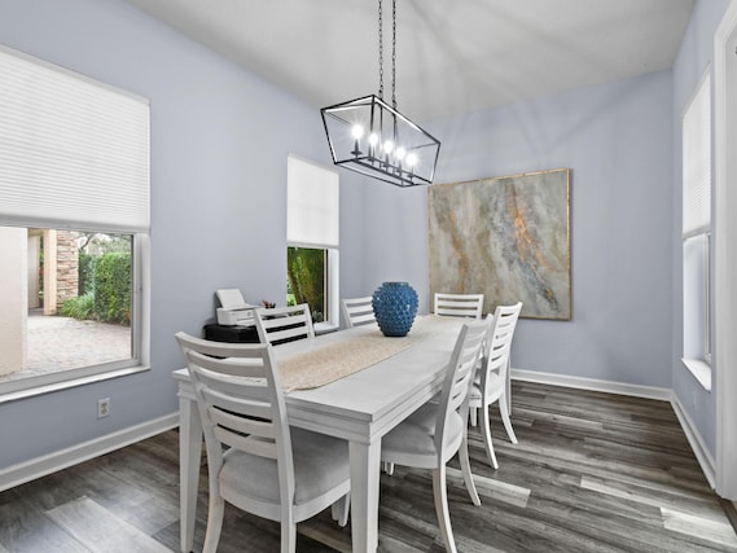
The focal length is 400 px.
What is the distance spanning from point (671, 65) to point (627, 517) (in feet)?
11.7

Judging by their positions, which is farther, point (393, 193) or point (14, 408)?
point (393, 193)

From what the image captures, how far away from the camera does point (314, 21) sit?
288cm

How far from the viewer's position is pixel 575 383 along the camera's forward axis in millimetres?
3915

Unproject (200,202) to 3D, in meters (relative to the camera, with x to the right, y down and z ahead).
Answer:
(-1.31, -0.57, 3.15)

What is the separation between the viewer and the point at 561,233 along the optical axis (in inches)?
154

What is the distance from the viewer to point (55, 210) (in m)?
2.35

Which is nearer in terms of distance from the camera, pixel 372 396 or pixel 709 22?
pixel 372 396

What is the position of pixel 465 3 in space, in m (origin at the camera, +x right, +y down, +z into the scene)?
(0.64, -1.80, 2.66)

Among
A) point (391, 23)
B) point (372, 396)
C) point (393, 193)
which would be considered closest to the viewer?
point (372, 396)

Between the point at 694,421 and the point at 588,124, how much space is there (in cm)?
267

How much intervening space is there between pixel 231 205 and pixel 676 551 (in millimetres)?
3439

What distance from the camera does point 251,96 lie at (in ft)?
11.8

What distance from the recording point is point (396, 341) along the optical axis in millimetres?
2458

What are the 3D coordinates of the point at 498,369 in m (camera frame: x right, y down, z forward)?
(0.90, 0.65, 2.80)

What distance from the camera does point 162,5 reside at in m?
2.70

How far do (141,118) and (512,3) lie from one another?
2.60 meters

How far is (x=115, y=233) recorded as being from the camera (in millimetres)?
2736

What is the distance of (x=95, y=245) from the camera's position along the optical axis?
8.83 feet

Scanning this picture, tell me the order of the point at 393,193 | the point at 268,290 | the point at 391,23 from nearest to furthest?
1. the point at 391,23
2. the point at 268,290
3. the point at 393,193

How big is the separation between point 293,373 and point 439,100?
347cm

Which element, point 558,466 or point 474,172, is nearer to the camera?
point 558,466

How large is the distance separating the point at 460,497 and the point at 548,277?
2.60 metres
